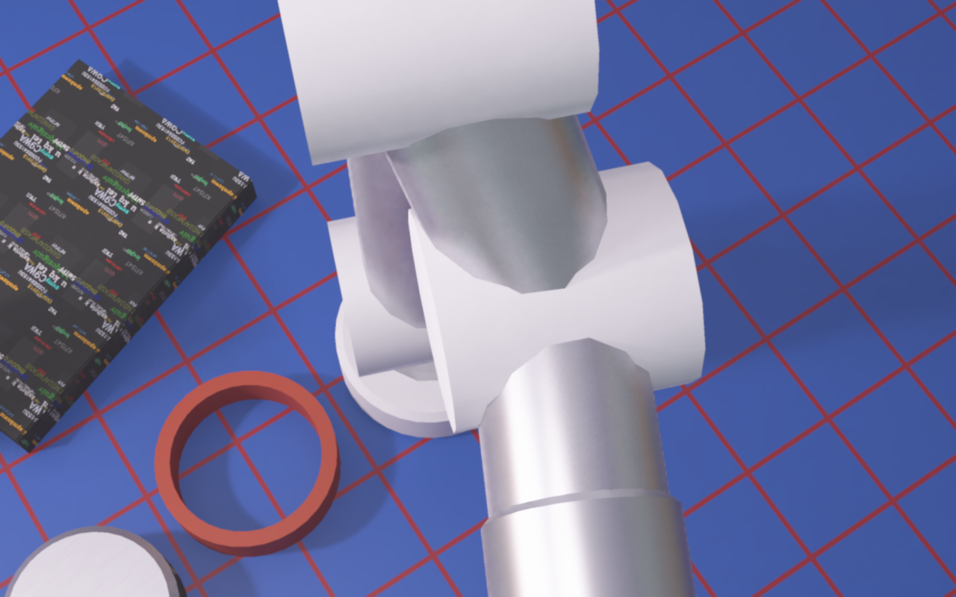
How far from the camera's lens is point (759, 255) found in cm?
79.5

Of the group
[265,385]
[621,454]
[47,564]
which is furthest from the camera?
[265,385]

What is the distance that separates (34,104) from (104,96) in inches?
1.50

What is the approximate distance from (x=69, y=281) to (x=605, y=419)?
417mm

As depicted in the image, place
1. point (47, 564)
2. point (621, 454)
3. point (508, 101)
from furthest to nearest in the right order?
point (47, 564), point (621, 454), point (508, 101)

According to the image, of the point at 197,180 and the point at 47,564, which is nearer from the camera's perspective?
the point at 47,564

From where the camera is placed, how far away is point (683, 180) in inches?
31.96

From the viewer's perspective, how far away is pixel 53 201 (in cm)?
77.9

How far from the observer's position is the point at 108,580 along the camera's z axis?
0.691m

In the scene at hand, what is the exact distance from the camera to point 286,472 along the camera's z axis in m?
0.747

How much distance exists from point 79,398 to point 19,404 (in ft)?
0.113

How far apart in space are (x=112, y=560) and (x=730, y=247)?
14.33 inches

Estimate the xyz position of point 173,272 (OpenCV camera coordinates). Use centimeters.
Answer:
(-16.2, -1.4, 77.0)

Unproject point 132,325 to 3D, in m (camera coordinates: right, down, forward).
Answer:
(-0.182, 0.014, 0.765)

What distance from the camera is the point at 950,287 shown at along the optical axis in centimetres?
78.9

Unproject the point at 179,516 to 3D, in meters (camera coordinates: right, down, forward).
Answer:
(-0.147, 0.107, 0.714)

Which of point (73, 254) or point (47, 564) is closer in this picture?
point (47, 564)

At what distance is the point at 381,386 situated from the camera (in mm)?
728

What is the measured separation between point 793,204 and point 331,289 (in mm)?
260

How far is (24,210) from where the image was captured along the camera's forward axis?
2.549 ft

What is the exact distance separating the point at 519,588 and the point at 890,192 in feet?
1.533

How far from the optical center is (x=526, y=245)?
1.398ft
